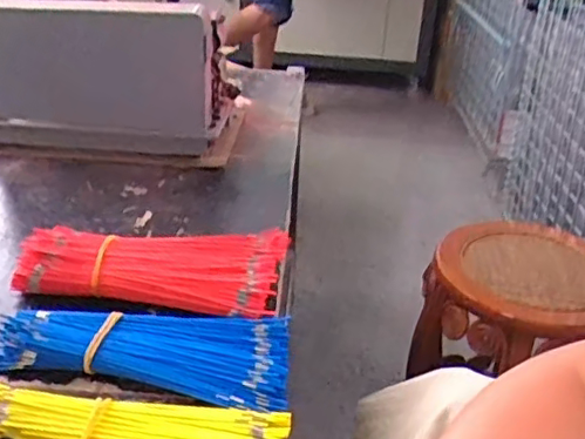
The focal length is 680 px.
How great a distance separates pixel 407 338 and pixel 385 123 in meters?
1.136

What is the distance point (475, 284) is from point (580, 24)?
2.210 ft

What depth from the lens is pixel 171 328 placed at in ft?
1.921

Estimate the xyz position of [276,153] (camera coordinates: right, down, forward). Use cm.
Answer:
(-2.4, -9.9, 101.2)

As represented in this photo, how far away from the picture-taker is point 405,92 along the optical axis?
109.80 inches

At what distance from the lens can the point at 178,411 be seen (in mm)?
513

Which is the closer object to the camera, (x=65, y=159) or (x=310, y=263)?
(x=65, y=159)

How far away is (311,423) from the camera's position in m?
1.207

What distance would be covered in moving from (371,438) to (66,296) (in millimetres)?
320

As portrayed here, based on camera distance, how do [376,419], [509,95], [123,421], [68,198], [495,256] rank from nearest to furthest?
[123,421] < [376,419] < [68,198] < [495,256] < [509,95]

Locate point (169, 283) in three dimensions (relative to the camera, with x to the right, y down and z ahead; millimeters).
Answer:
(-113, 59, 627)

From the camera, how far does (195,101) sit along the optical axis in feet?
3.009

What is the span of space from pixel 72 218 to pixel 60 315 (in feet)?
0.778

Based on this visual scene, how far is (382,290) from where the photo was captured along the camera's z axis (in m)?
1.662

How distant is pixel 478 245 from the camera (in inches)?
43.06

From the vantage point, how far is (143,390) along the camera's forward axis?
54.8 centimetres

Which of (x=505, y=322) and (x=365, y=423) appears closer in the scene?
(x=365, y=423)

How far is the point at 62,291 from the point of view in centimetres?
65.0

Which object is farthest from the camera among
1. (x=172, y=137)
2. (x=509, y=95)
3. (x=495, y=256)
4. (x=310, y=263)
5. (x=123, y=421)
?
(x=509, y=95)

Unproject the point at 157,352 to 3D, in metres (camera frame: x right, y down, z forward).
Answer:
(-0.110, 0.109, 0.560)

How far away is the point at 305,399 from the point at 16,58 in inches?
29.18

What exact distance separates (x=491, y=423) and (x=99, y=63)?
0.717 meters

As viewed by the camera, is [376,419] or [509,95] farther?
[509,95]
